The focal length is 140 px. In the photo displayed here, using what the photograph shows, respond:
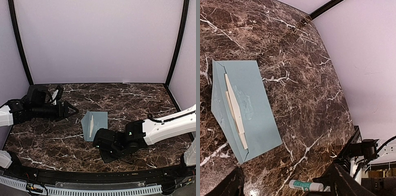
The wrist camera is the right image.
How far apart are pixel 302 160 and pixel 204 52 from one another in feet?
1.199

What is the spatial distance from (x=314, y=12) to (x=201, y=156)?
2.942 feet

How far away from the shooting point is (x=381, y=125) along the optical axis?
681 millimetres

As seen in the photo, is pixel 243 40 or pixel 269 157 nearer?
pixel 269 157

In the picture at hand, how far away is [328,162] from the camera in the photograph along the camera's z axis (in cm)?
45.5

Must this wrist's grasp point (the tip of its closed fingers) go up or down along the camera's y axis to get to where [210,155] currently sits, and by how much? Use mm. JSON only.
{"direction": "down", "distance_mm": 48}

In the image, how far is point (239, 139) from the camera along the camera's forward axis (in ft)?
0.821

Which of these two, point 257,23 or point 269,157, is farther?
point 257,23

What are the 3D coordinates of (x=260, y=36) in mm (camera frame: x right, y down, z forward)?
(-109, -184, 377)

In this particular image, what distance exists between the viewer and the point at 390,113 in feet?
2.110

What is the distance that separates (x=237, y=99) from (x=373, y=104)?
0.687m

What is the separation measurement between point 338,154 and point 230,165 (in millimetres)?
425

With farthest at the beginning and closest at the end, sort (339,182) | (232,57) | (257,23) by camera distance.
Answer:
(257,23)
(232,57)
(339,182)

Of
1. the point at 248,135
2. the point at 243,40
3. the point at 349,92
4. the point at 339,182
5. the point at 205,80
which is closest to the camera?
the point at 339,182

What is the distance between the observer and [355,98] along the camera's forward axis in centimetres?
75.4

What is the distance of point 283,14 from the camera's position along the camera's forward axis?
1.691ft

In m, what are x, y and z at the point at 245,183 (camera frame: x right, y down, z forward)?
(-0.033, 0.056, 0.075)

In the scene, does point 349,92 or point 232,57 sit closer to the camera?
point 232,57

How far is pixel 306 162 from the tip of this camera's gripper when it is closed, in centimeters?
31.4

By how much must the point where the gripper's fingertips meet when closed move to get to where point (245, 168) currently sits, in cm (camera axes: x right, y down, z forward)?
(-9.6, 8.7, 15.0)

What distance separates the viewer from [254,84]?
0.316 m

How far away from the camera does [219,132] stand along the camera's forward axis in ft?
0.743

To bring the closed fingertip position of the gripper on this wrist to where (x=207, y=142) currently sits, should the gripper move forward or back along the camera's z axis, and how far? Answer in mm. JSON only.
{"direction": "forward", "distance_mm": 111}

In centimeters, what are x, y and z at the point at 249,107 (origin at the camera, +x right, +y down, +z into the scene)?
(-10.3, 2.0, 28.5)

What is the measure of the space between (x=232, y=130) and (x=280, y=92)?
0.170m

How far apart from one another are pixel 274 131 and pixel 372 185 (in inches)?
9.93

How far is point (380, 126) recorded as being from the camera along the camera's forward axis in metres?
0.685
